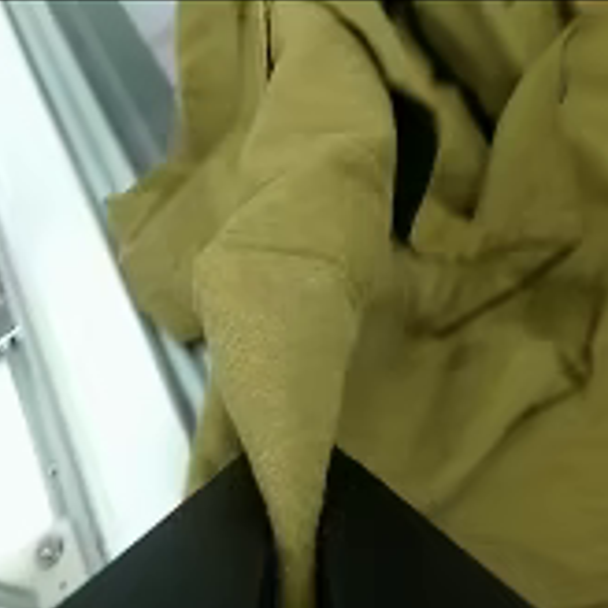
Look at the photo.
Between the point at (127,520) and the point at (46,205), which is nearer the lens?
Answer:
the point at (127,520)
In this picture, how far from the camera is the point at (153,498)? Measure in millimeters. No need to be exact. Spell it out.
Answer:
five hundred six millimetres
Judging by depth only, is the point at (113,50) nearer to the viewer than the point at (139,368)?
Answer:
no
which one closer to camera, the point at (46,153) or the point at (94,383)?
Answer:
the point at (94,383)
